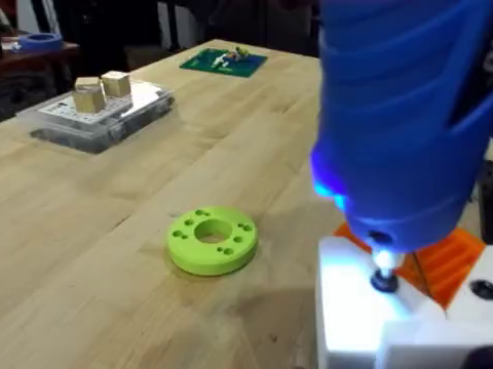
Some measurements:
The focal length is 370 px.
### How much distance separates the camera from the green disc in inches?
15.2 inches

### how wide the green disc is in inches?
3.4 inches

